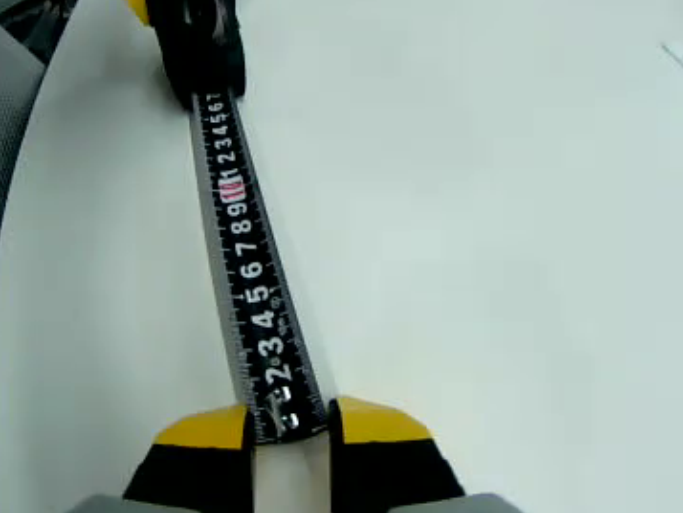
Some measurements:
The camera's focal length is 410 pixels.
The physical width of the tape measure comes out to 25 mm.
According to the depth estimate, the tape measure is 122 mm from the camera.
